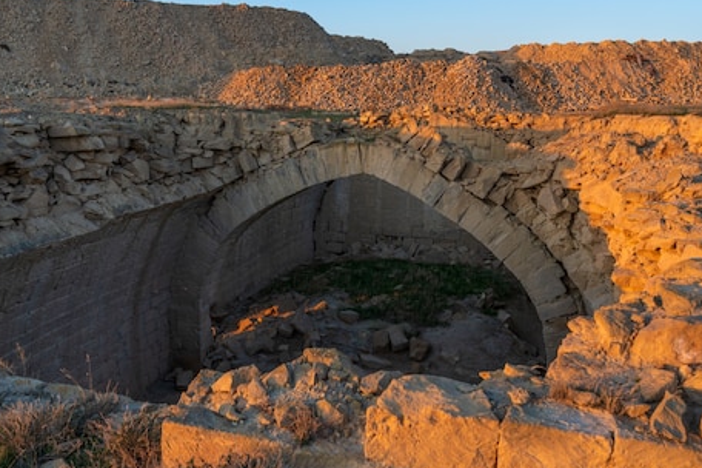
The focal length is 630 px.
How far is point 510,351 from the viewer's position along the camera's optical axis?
9743 mm

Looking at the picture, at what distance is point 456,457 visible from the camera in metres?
2.50

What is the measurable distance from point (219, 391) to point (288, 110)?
718 centimetres

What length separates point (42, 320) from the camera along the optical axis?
6247 mm

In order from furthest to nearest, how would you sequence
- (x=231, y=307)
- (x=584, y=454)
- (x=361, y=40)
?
(x=361, y=40), (x=231, y=307), (x=584, y=454)

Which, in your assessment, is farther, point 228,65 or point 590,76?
point 228,65

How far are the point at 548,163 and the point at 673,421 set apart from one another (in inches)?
200

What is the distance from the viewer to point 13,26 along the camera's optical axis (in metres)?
20.2

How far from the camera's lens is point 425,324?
34.9 feet

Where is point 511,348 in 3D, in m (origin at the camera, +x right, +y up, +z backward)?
(2.43, -1.74, -9.82)

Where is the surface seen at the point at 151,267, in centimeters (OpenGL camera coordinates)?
(-267, -44, -831)

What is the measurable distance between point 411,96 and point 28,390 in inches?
518

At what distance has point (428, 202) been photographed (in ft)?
25.8

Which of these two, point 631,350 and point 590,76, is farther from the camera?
point 590,76

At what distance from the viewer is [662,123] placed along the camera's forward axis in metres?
6.41

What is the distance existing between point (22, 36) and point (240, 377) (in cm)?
2104

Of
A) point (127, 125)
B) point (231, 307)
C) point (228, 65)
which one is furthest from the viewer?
point (228, 65)

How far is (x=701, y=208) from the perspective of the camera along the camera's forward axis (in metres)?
4.82

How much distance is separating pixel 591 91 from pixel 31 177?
13.9 m

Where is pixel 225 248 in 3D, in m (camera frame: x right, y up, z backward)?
(-1.87, -0.22, -9.34)

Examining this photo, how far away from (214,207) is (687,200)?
230 inches

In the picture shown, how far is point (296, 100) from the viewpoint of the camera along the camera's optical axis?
51.0 feet

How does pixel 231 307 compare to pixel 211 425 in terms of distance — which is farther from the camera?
pixel 231 307
